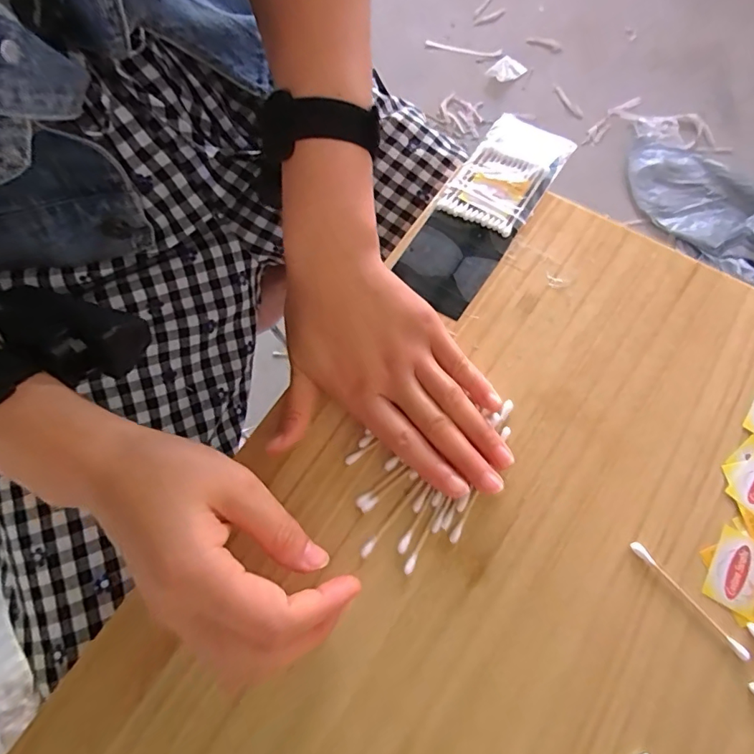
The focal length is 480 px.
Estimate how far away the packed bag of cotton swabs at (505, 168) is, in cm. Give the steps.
Edges: (536, 127), (470, 222)
Physical size ≈ 8.8 cm
Apparent size = √((536 − 470)² + (222 − 127)²) = 116 px
Depth = focal length × physical size / apparent size = 480 × 8.8 / 116 = 36.4 cm
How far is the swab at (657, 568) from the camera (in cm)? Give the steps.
Edges: (631, 542), (750, 660)
Physical size ≈ 8.7 cm
Apparent size = √((750 − 631)² + (660 − 542)²) = 168 px
Depth = focal length × physical size / apparent size = 480 × 8.7 / 168 = 24.9 cm
